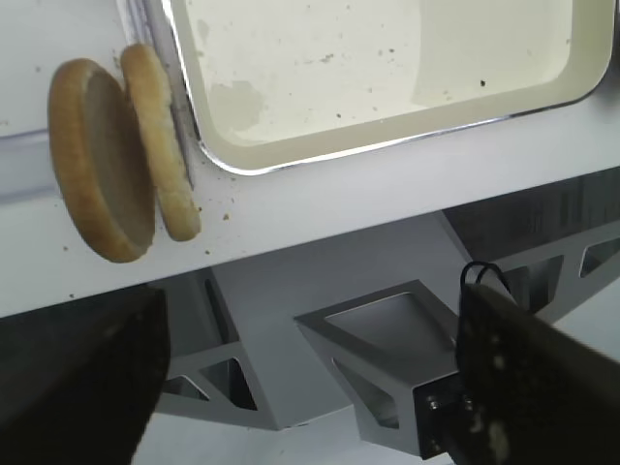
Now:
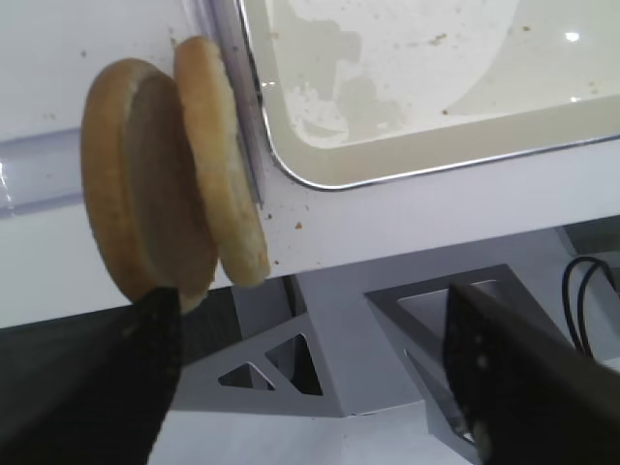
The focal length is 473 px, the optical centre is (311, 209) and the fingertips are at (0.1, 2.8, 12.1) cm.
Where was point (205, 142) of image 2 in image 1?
[147, 105]
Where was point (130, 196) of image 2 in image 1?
[88, 143]
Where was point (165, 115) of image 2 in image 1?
[111, 105]
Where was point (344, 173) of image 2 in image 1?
[262, 162]
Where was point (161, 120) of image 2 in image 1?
[108, 106]
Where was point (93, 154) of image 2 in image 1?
[59, 114]
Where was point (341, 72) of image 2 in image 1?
[253, 83]
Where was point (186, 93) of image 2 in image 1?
[131, 74]
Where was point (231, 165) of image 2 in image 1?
[166, 121]
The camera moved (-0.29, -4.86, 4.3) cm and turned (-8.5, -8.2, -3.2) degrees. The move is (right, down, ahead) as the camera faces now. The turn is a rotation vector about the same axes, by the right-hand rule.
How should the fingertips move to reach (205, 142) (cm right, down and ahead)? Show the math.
Match in image 1: (147, 105)
Lens distortion: small
Without the rotation = (147, 105) rotated by (8.5, 8.2, 3.2) degrees = (222, 27)
Disparity in y = 27 - 142 = -115 px
Pixels from centre = 27 - 209 = -182 px
Depth = (focal length * move down - pixels from centre * move ahead) / disparity = (473 * (-4.86) - (-182) * 4.3) / (-115) = (-2298.78 - (-782.6)) / (-115) = -1516.18 / (-115) = 13.2 cm
Right of the camera = (x - centre x) * depth / focal length = (205 - 311) * 13.2 / 473 = -3.0 cm
Down from the camera = (y - centre y) * depth / focal length = (142 - 209) * 13.2 / 473 = -1.9 cm
Offset = (right, down, depth) - fingertips = (-3.0, -1.9, 13.2) - (0.1, 2.8, 12.1) = (-3.1, -4.7, 1.1) cm
Would closing now pinch that exact spot? no
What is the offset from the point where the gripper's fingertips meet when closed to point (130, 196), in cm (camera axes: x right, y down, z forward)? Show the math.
Match in image 1: (88, 143)
Lens distortion: small
Without the rotation = (88, 143) rotated by (8.5, 8.2, 3.2) degrees = (166, 65)
Disparity in y = 65 - 196 = -131 px
Pixels from centre = 65 - 209 = -144 px
Depth = (focal length * move down - pixels from centre * move ahead) / disparity = (473 * (-4.86) - (-144) * 4.3) / (-131) = (-2298.78 - (-619.2)) / (-131) = -1679.58 / (-131) = 12.8 cm
Right of the camera = (x - centre x) * depth / focal length = (130 - 311) * 12.8 / 473 = -4.9 cm
Down from the camera = (y - centre y) * depth / focal length = (196 - 209) * 12.8 / 473 = -0.4 cm
Offset = (right, down, depth) - fingertips = (-4.9, -0.4, 12.8) - (0.1, 2.8, 12.1) = (-5.0, -3.2, 0.7) cm
Would closing now pinch that exact spot? no
